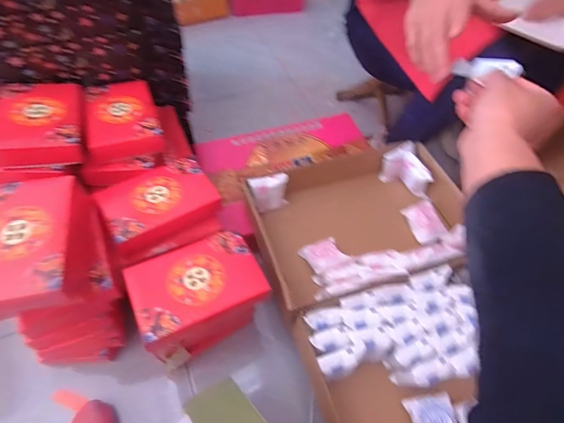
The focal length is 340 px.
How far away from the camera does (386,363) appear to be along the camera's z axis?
0.62 metres

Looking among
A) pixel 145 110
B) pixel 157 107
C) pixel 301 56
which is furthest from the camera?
pixel 301 56

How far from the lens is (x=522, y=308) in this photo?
0.679 ft

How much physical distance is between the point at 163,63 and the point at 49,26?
20.7 centimetres

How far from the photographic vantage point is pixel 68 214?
1.619ft

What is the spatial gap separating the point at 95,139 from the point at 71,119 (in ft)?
0.21

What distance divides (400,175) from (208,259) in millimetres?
536

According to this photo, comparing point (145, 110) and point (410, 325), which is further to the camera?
point (145, 110)

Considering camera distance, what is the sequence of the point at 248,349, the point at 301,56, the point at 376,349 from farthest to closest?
the point at 301,56
the point at 248,349
the point at 376,349

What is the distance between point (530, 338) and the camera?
19.5cm

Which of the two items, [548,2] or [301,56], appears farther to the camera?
[301,56]

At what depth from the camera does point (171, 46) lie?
28.86 inches

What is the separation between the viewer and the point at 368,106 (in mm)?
1135

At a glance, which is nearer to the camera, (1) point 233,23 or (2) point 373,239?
(2) point 373,239

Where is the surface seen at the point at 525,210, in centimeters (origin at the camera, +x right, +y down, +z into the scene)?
(17.1, -0.1, 23.7)

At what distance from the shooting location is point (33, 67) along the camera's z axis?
26.37 inches

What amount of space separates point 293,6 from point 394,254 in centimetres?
141.1

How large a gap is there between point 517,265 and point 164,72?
765 mm

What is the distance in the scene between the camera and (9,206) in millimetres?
501

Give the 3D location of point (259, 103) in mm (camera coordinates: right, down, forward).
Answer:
(-82, -386, 1211)

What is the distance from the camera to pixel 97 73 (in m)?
0.72

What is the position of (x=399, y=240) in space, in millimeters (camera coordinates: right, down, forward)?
(307, 76, 883)

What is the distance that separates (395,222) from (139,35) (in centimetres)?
72.8
